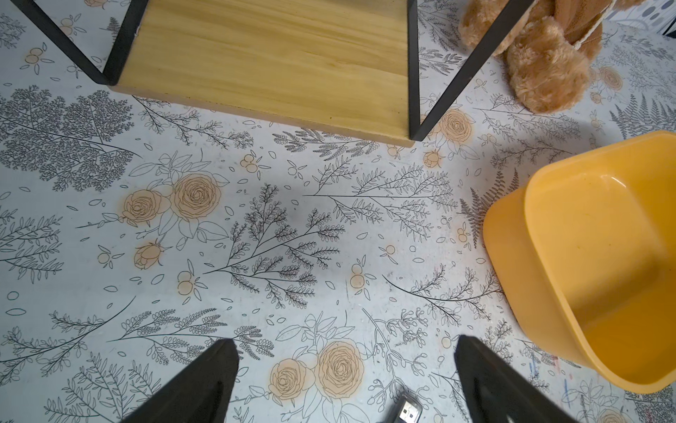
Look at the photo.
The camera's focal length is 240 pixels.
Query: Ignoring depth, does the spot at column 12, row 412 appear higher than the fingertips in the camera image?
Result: No.
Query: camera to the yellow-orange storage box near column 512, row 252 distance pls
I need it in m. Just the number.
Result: 0.201
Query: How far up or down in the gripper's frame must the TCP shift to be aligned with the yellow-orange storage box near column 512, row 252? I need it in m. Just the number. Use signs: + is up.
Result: -0.031
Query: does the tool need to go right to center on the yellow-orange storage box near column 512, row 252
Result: Yes.
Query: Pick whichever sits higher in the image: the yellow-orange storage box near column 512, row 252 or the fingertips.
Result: The yellow-orange storage box near column 512, row 252.
